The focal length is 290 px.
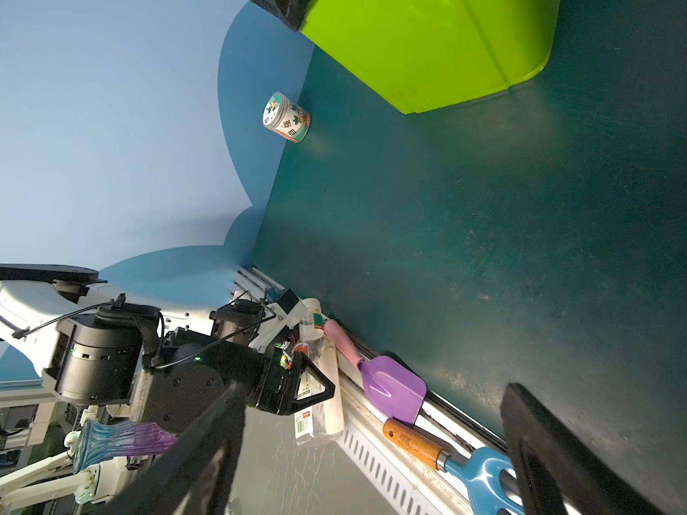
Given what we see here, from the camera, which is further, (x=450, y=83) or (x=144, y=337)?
(x=450, y=83)

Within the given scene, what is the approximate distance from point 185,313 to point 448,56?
0.422 meters

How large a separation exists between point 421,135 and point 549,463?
1.463ft

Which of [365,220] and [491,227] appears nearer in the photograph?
[491,227]

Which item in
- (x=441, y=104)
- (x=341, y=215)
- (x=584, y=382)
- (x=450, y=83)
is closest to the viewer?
(x=584, y=382)

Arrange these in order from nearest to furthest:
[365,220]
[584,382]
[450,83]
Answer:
[584,382], [450,83], [365,220]

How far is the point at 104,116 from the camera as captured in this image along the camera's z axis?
23.86 inches

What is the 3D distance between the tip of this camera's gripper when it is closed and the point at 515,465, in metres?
0.049

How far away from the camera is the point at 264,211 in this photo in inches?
33.22

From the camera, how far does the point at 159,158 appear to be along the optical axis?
677mm

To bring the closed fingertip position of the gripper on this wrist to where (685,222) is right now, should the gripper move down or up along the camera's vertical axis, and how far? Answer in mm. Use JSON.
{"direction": "up", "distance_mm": 70}

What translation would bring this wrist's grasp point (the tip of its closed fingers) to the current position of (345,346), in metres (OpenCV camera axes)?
(-0.002, 0.084, 0.364)

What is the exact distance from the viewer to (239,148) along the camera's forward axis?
2.512 feet

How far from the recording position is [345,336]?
47.5 cm

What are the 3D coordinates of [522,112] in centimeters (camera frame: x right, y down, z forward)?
(22.2, -16.8, 33.1)

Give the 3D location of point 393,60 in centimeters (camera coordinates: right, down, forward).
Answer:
(6.5, -23.6, 35.0)

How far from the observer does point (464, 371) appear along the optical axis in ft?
1.109

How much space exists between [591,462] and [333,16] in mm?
384

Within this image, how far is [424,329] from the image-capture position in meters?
0.385

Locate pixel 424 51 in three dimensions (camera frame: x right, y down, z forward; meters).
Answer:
(0.097, -0.228, 0.321)

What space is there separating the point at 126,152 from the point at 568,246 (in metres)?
0.803

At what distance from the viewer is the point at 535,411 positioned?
0.079m

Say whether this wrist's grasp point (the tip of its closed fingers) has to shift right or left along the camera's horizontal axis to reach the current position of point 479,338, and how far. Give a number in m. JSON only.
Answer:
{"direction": "right", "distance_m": 0.152}

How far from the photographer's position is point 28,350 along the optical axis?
31.7 cm

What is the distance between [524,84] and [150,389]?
496mm

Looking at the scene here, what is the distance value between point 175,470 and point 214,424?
1.4 centimetres

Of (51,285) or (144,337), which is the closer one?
(144,337)
